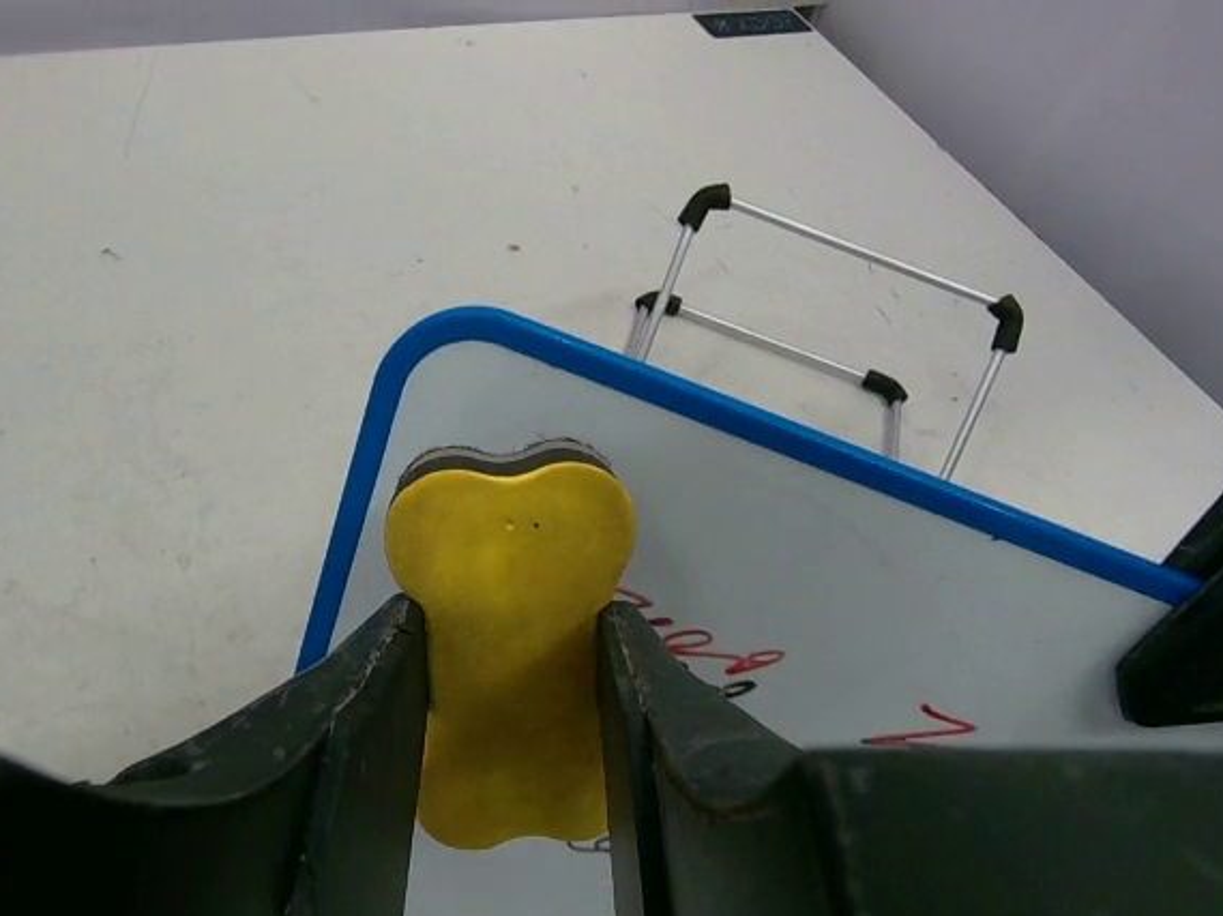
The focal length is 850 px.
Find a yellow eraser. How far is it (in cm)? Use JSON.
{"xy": [511, 545], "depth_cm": 13.2}
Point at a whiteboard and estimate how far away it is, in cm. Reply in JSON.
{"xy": [889, 606], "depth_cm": 17.0}
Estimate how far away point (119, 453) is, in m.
0.351
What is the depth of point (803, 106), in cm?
63.2
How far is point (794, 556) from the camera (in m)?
0.168
